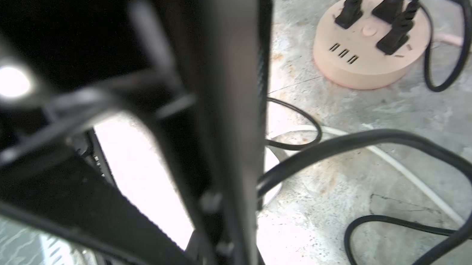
Q1. Please give the three-axis offset from the jaws to the peach hub located at column 371, row 43. Answer in centimeters.
A1. Approximately 16.4 cm right, 6.6 cm up and 17.4 cm forward.

